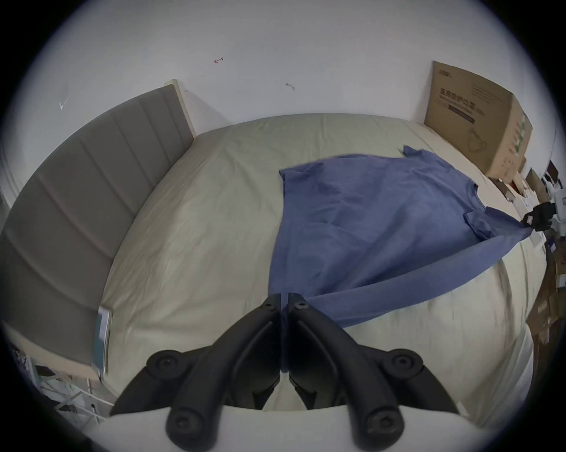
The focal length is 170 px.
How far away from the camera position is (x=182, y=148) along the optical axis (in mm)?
665

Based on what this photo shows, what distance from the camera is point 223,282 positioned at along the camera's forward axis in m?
0.251

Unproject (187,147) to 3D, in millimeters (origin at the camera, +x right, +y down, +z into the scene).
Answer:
(-491, -407, 707)

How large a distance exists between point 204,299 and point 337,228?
9.67 inches

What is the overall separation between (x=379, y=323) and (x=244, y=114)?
1018 millimetres

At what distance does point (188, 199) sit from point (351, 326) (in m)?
0.461

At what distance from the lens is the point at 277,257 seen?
26.3 centimetres

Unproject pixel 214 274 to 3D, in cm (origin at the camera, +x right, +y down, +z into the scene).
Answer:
(-11.6, 8.0, 26.1)

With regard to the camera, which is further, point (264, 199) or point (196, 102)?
point (196, 102)

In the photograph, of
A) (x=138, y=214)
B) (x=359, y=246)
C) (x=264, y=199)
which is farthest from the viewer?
(x=138, y=214)

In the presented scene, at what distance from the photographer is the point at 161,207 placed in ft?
1.329

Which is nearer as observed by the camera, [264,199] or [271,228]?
[271,228]

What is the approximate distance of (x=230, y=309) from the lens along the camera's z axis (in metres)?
0.222

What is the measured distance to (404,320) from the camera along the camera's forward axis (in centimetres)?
17.8

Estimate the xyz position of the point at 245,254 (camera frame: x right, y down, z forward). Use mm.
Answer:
(-64, 47, 278)

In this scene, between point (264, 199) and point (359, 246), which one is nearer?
point (359, 246)

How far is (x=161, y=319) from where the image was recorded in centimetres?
21.1

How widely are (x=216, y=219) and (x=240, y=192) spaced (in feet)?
0.293

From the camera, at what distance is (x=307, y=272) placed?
231 mm

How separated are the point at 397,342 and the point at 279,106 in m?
1.019

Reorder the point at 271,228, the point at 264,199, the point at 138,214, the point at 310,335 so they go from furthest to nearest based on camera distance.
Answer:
the point at 138,214
the point at 264,199
the point at 271,228
the point at 310,335

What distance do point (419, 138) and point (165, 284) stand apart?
105.7cm

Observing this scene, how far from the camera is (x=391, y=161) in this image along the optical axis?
37.9cm
